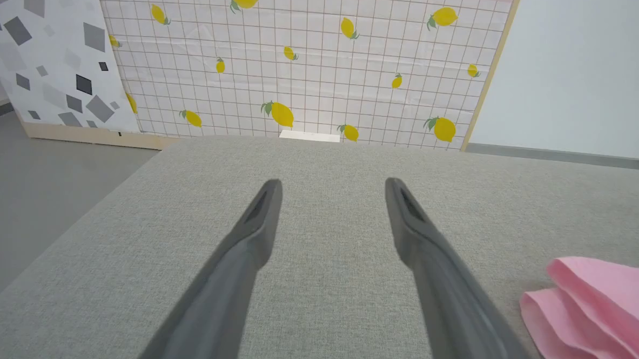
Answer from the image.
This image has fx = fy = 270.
Prompt: Which one is farther, camera-wise: pixel (483, 134) or pixel (320, 171)?
Response: pixel (483, 134)

Prompt: Which one is farther, camera-wise: the garment @ (604, 306) or pixel (382, 241)?
Response: pixel (382, 241)

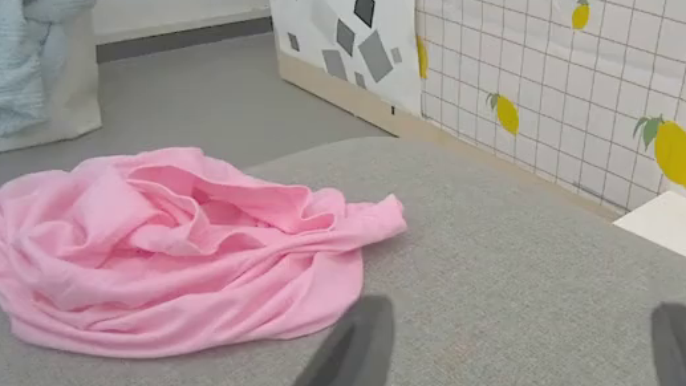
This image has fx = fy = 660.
Prompt: Which one is farther, camera-wise: pixel (544, 251) or pixel (70, 125)?
Response: pixel (70, 125)

Prompt: Which one is farther, camera-wise: pixel (469, 94) or pixel (9, 385)?
Response: pixel (469, 94)

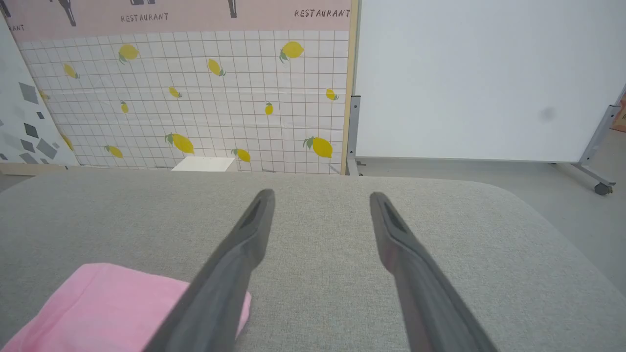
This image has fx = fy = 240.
Prompt: Which one is farther, camera-wise: the white wheeled board @ (479, 77) or pixel (524, 326)?
Response: white wheeled board @ (479, 77)

Prompt: Which one is farther, camera-wise: pixel (542, 105) or pixel (60, 23)?
Response: pixel (542, 105)

